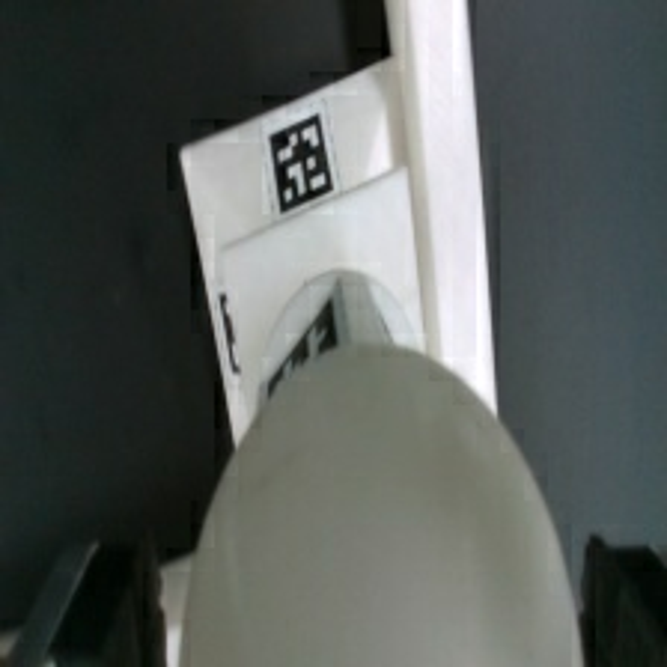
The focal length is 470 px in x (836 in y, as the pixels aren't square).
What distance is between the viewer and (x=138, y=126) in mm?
181

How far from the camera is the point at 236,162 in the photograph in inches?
7.01

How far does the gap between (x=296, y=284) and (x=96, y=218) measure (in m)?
0.098

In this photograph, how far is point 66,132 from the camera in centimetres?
17.8

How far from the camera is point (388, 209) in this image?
135 millimetres

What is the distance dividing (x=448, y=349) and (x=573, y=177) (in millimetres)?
81

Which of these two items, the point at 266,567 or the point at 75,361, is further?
the point at 75,361

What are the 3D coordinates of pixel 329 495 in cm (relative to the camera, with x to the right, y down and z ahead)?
(-0.1, 1.4, 7.2)

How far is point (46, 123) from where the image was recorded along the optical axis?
177mm

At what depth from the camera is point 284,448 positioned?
2.98 inches

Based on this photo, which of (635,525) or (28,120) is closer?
(28,120)

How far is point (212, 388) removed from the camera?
201mm

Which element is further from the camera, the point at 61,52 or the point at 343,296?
the point at 61,52

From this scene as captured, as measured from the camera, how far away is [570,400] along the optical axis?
0.229 meters

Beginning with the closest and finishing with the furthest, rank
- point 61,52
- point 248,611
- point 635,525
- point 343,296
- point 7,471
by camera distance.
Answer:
point 248,611 → point 343,296 → point 61,52 → point 7,471 → point 635,525

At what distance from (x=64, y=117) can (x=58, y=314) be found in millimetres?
44

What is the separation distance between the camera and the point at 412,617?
66 mm

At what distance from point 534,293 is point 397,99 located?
8.6 centimetres

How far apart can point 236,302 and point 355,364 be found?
62 mm

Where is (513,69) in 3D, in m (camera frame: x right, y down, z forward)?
(0.074, -0.061, 0.199)

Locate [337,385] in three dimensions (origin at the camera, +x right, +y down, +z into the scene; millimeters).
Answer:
(0, 5, 78)

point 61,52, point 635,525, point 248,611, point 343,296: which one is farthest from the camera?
point 635,525

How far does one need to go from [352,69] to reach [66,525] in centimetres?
16.2
